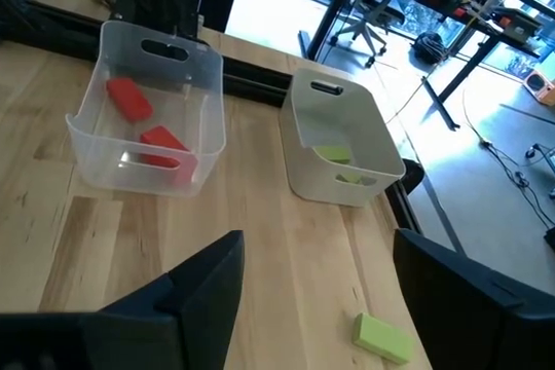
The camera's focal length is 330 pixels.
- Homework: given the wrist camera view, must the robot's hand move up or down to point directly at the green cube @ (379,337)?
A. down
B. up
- A. down
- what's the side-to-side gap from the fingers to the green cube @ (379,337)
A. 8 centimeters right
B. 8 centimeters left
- A. 8 centimeters right
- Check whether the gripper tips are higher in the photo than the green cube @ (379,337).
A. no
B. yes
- B. yes
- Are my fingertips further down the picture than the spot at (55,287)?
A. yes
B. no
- B. no
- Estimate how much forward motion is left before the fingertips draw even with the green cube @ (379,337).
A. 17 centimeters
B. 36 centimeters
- A. 17 centimeters
